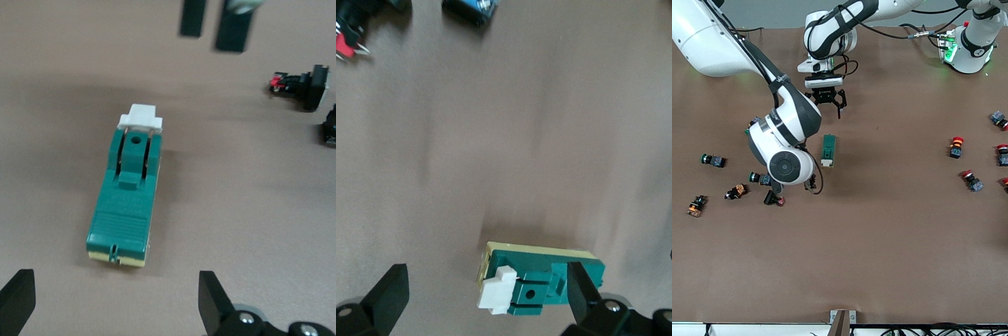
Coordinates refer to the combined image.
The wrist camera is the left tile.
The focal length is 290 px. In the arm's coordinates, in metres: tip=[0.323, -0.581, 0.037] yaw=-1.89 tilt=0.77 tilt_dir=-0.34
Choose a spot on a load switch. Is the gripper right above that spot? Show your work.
Load switch: at (125, 198)
Going straight down, the gripper lands at: (119, 310)
Offset right in the picture ≈ 0.004 m
Offset up in the picture ≈ 0.074 m
Picture right, in the arm's axes = (cos(yaw), sin(yaw)) = (cos(-1.89), sin(-1.89)) = (-0.314, -0.949)
Picture up, in the arm's axes = (-sin(yaw), cos(yaw)) = (0.949, -0.314)
Move = offset right × picture right + offset up × picture up = 0.004 × (-0.314, -0.949) + 0.074 × (0.949, -0.314) = (0.069, -0.027) m
New position = tip + move = (0.323, -0.581) + (0.069, -0.027) = (0.392, -0.608) m
Distance to move = √(0.069² + (-0.027)²) = 0.074 m
Lined up (within 0.02 m)? 0.074 ≥ 0.02, so no
